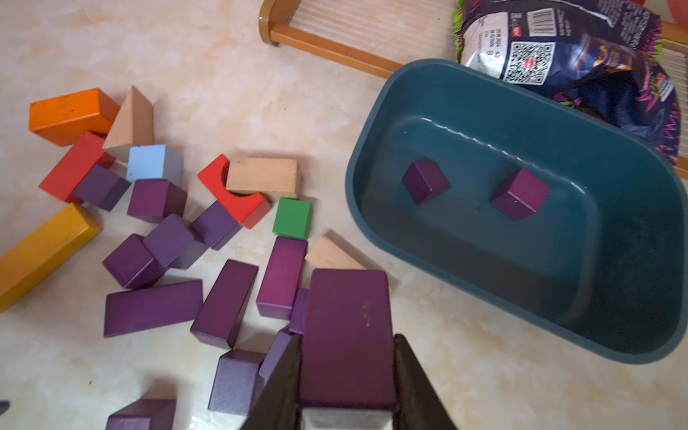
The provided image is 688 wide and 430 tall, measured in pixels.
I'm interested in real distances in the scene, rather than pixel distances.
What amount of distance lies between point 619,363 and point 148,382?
38.8 cm

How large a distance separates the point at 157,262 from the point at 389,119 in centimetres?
23.5

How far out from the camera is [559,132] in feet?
0.758

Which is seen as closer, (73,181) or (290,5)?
(73,181)

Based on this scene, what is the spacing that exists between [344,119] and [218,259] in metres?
0.179

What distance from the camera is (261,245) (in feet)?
0.804

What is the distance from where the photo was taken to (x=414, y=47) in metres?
0.309

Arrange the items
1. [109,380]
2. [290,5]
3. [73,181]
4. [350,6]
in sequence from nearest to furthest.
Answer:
1. [109,380]
2. [73,181]
3. [290,5]
4. [350,6]

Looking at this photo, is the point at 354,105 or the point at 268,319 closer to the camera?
the point at 268,319

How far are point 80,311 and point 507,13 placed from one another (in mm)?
446

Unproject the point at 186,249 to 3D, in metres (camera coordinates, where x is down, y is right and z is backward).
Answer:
(0.025, -0.126, -0.214)

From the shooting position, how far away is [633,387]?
0.229 m

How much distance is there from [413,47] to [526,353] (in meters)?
0.314

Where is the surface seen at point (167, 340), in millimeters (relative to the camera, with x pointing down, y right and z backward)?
(95, -144, -223)

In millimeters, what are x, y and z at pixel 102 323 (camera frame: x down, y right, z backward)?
(82, -198, -224)

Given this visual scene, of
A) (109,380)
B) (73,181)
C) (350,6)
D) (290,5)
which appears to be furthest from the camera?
(350,6)

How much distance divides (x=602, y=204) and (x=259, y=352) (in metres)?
0.334

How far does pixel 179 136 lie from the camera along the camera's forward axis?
268 mm

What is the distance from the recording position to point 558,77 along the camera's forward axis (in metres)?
0.218

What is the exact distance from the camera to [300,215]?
238mm

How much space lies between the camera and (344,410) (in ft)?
0.255

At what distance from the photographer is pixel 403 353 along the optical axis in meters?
0.086
